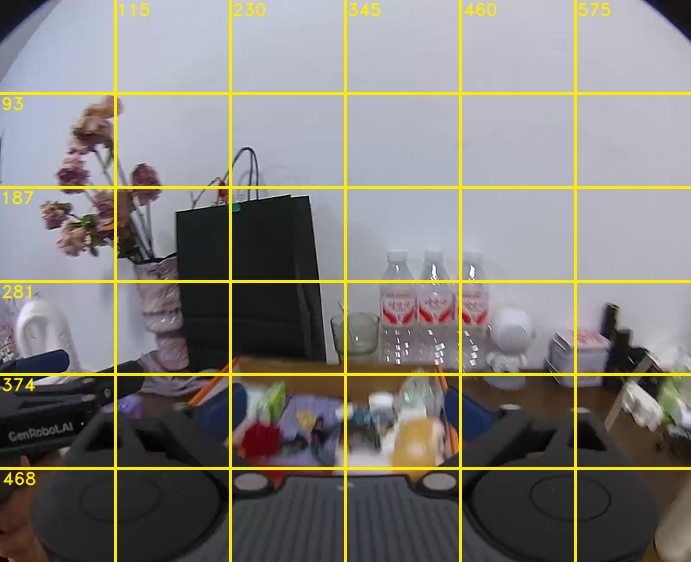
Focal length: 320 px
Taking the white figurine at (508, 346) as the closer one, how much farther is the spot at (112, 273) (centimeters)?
25.3 centimeters
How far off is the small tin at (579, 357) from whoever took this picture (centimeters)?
44.7 centimeters
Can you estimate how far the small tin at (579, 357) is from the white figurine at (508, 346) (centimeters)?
14.2 centimeters
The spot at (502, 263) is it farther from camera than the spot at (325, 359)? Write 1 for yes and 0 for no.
0
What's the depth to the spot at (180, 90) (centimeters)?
53.3 centimeters
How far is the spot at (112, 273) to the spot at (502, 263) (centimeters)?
96.8 centimeters
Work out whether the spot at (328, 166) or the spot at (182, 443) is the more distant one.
the spot at (328, 166)
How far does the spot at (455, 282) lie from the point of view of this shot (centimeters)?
52.2 centimeters
